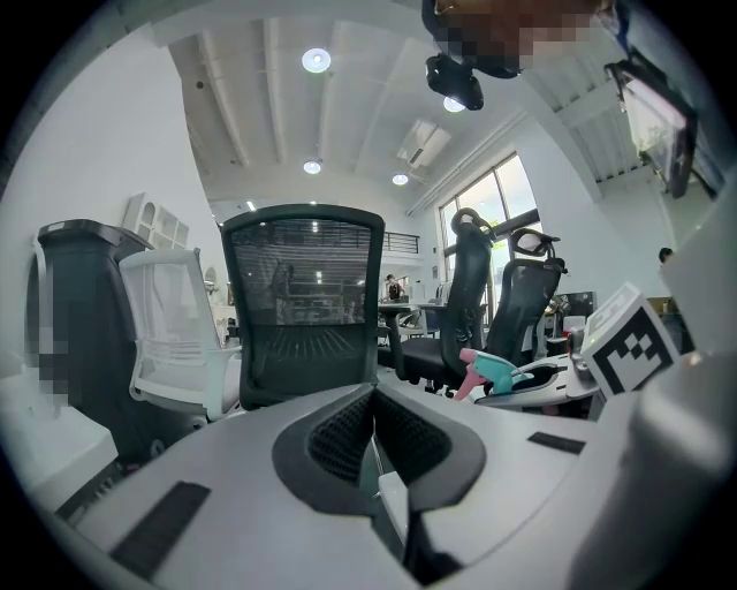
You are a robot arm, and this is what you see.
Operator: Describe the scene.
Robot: This is a fisheye view of a bright, high-ceilinged office or workshop, with a gripper's jaws at the bottom. Several office chairs stand around, with a large window behind them. A pink and teal object and a cube with a black and white marker are on the right.
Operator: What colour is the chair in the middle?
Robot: The chair in the middle is black.
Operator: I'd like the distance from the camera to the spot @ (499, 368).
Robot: 15 cm
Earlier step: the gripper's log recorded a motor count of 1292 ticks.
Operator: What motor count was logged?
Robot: 1292 ticks
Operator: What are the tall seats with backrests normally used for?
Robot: They are normally used for sitting at a desk.
